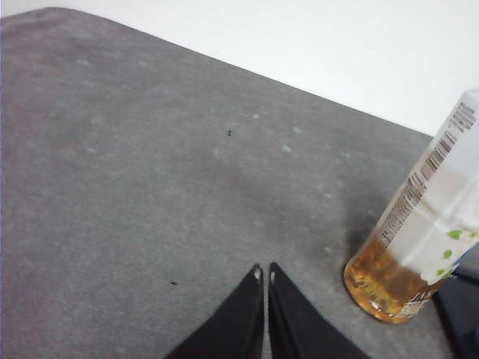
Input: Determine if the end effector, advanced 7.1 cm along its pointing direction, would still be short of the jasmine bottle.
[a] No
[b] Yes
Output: [b] Yes
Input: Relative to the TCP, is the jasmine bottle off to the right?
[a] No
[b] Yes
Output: [b] Yes
